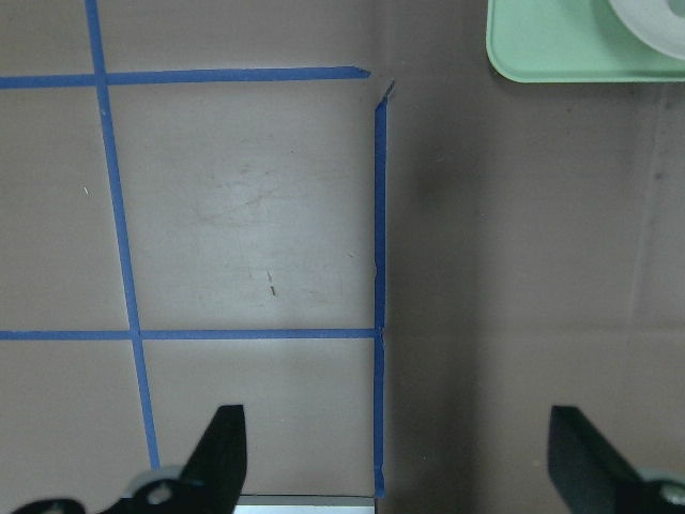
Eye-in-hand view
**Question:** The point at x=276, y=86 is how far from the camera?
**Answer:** Approximately 0.432 meters.

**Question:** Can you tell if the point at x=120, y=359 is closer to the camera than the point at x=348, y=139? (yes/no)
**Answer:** No.

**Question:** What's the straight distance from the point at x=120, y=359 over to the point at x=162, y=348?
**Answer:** Approximately 0.046 meters.

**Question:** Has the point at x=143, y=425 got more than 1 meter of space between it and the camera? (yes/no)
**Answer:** No.

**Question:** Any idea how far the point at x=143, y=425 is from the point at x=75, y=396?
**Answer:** Approximately 0.077 meters.

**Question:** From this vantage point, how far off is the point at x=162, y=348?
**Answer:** Approximately 0.507 meters.

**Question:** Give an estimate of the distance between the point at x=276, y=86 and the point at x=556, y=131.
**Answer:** Approximately 0.247 meters.

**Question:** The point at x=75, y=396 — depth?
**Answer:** Approximately 0.526 meters.

